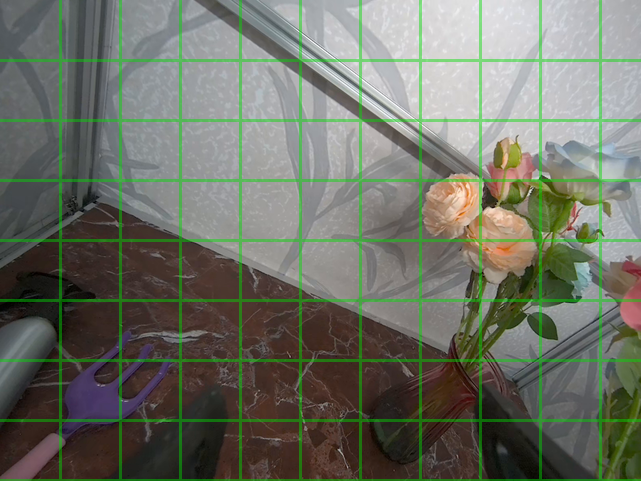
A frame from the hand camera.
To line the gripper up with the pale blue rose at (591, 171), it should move 224 millimeters right and 29 millimeters up.
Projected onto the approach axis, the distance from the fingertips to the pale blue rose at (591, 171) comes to 191 millimeters.
